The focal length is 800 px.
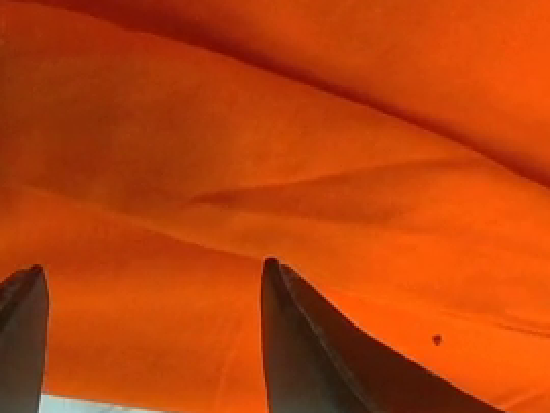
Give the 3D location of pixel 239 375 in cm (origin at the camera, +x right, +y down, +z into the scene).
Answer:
(-1.0, 4.3, 20.8)

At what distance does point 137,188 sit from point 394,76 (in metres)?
0.063

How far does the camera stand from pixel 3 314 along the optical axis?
0.111m

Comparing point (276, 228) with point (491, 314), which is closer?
point (276, 228)

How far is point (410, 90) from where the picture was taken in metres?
0.182

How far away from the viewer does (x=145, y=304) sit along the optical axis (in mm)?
184

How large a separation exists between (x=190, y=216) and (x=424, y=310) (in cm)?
7.3

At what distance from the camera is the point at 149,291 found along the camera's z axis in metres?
0.183

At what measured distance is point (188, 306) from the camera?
0.190 m

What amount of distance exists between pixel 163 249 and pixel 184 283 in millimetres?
12

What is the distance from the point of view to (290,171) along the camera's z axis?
0.165m

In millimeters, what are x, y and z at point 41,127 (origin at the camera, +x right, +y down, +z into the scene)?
(-42, -14, 139)

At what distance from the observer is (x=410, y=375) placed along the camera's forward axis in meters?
0.099

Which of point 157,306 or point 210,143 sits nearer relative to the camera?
point 210,143

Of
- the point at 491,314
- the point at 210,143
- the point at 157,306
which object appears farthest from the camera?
the point at 491,314

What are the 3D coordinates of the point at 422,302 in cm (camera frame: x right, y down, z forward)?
(3.5, 2.3, 20.1)

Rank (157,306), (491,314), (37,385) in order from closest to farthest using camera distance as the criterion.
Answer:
(37,385) < (157,306) < (491,314)

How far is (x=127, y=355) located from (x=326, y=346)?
0.096 m

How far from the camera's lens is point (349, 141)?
0.555 ft

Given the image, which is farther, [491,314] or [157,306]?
[491,314]

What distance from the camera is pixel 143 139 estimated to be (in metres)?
0.149
